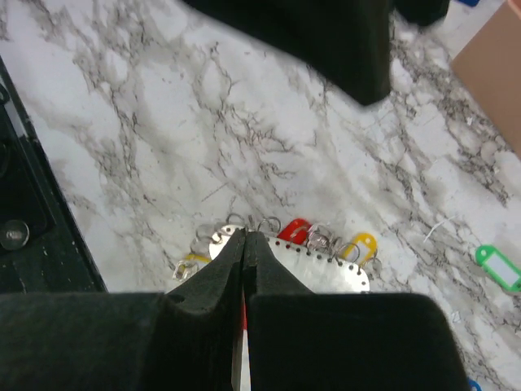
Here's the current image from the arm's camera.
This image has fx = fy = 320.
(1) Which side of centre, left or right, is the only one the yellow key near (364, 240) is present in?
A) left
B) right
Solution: B) right
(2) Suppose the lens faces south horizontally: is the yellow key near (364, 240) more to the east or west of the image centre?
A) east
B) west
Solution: B) west
